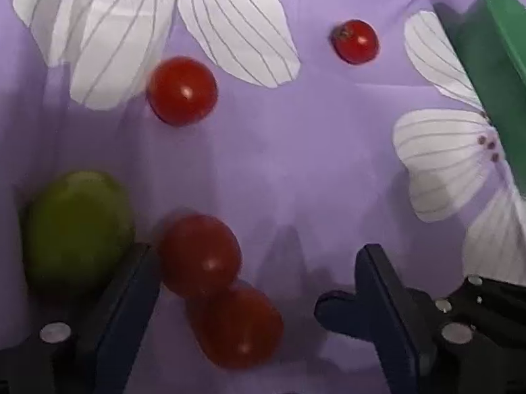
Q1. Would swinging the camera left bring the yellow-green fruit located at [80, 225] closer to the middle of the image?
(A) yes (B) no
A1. (A) yes

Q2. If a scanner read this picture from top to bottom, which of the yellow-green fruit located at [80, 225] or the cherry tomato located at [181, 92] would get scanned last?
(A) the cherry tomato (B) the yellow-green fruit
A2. (B) the yellow-green fruit

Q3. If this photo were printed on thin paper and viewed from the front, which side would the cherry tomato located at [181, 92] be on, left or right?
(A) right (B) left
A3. (B) left

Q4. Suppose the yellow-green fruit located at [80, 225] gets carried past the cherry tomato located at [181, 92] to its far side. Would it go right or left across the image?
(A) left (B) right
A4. (B) right

